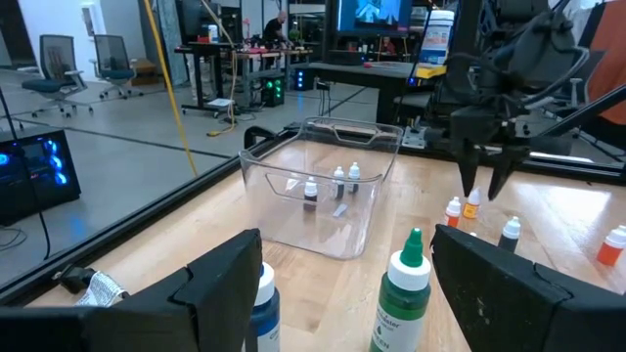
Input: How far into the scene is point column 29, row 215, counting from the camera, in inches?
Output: 76.9 inches.
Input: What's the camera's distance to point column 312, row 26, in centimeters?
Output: 405.9 centimeters.
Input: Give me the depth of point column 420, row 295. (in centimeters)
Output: 21.1 centimeters.
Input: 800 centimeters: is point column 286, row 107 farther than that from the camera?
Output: No.
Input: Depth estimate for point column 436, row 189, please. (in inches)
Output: 22.4 inches.
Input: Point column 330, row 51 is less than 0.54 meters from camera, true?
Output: No.
